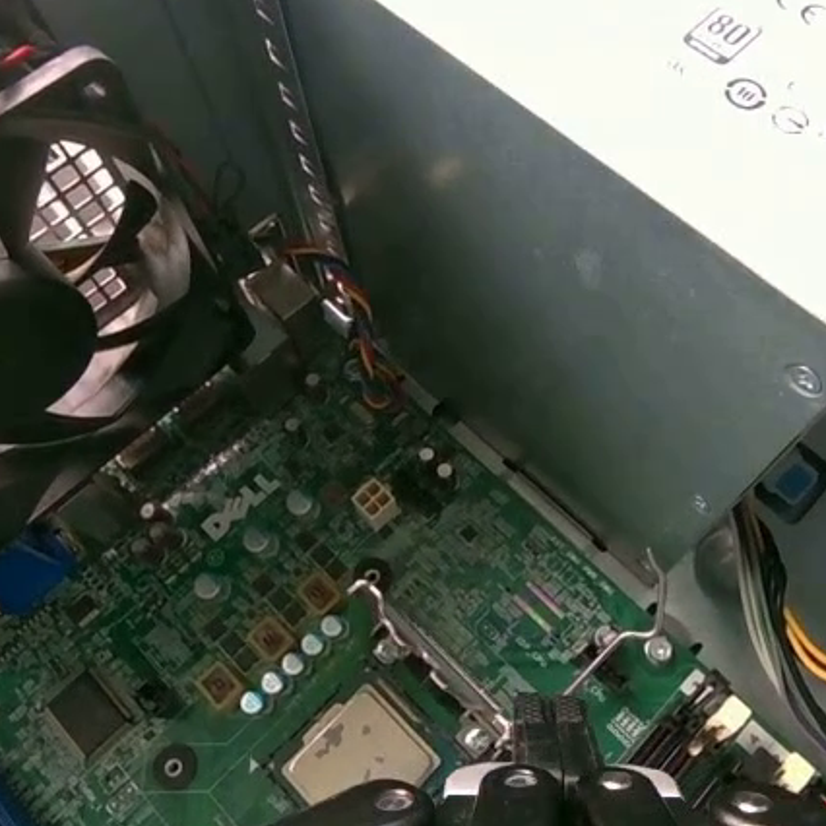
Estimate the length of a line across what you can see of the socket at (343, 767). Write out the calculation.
Physical size: about 3.6 cm
Edge pixels: (300, 796), (414, 720)
Size in the image = sqrt((414 - 300)^2 + (796 - 720)^2) = 137 px
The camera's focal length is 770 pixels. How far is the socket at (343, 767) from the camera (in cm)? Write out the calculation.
Distance = focal length * physical size / size in the image = 770 * 3.6 / 137 = 20.2 cm
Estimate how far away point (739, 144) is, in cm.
11.6
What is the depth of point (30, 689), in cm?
22.1
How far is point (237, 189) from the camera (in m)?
0.213
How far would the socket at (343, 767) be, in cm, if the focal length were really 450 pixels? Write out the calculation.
Distance = focal length * physical size / size in the image = 450 * 3.6 / 137 = 11.8 cm
